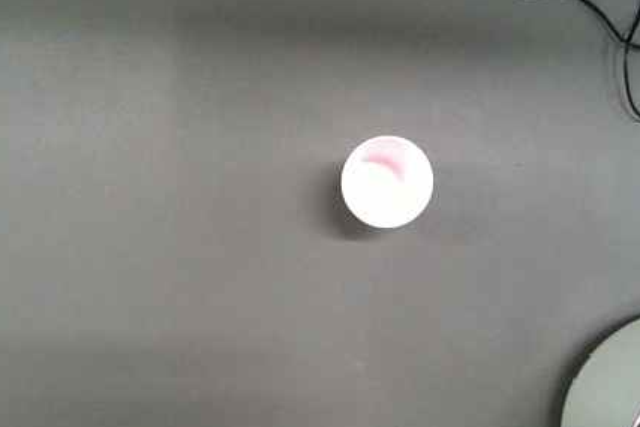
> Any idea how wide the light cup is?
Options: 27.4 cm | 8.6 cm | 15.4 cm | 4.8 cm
8.6 cm
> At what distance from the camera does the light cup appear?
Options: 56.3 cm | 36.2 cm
56.3 cm
